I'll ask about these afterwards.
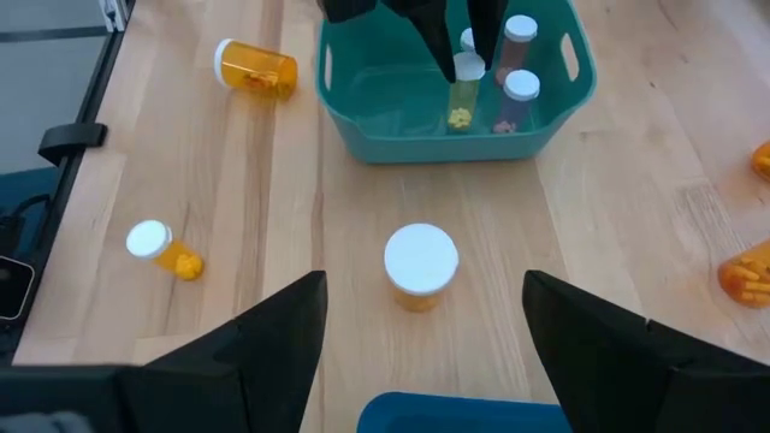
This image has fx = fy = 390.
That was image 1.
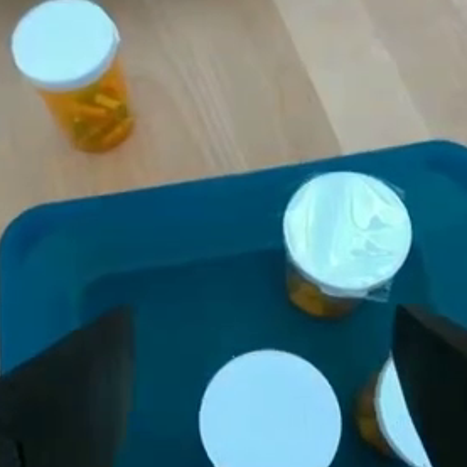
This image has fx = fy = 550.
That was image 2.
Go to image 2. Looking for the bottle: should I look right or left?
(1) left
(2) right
1
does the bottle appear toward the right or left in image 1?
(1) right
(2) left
2
